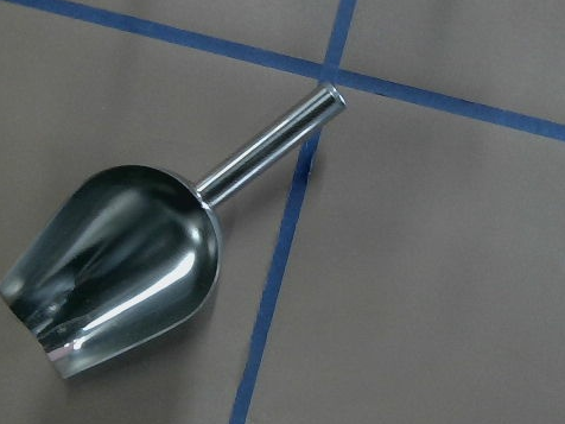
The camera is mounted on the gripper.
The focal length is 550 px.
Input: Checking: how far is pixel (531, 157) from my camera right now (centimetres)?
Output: 34.8 cm
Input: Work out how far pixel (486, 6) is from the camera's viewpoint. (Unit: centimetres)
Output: 34.7 cm
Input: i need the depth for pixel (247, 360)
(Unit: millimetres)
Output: 347 mm
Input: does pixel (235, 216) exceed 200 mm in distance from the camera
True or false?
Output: true
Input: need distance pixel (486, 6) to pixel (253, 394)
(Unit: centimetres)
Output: 28.5 cm
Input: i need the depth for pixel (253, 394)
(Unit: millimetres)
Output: 347 mm
